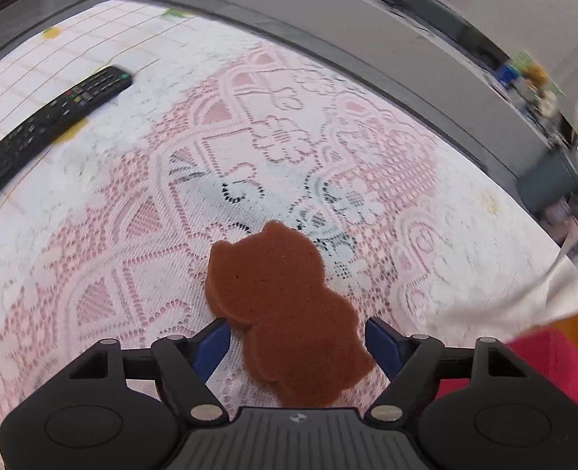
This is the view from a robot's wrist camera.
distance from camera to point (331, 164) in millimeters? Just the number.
285
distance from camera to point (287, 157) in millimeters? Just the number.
271
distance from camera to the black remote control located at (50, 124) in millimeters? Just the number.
196
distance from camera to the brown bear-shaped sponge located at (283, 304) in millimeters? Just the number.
175
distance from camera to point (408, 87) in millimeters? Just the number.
1340
